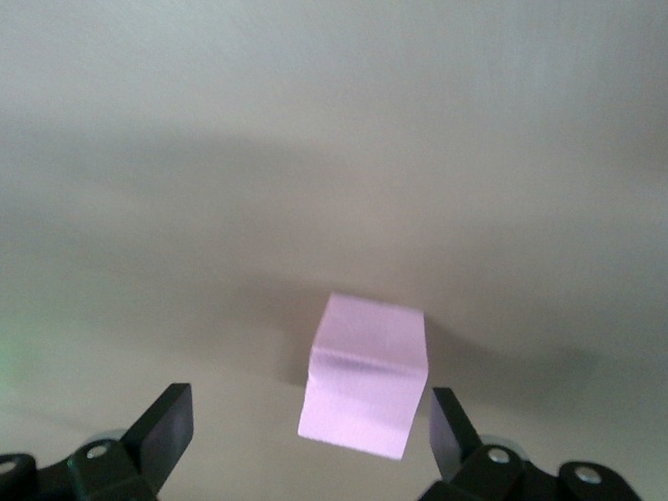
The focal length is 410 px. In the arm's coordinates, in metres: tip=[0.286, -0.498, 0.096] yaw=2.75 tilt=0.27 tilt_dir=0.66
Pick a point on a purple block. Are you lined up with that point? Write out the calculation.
Purple block: at (367, 365)
Going straight down, the gripper lands at: (328, 349)
Gap right in the image: about 0.020 m
Gap up in the image: about -0.006 m
Image right, in the arm's axes = (cos(yaw), sin(yaw)) = (cos(2.75), sin(2.75)) = (-0.924, 0.382)
Image up, in the arm's axes = (-sin(yaw), cos(yaw)) = (-0.382, -0.924)
Move = gap right * image right + gap up * image up = 0.020 * (-0.924, 0.382) + (-0.006) * (-0.382, -0.924) = (-0.016, 0.013) m
Target = tip + move = (0.286, -0.498) + (-0.016, 0.013) = (0.270, -0.485) m
Length of the move = sqrt((-0.016)^2 + 0.013^2) = 0.021 m
Lined up (within 0.02 m)? 0.021 >= 0.02, so no
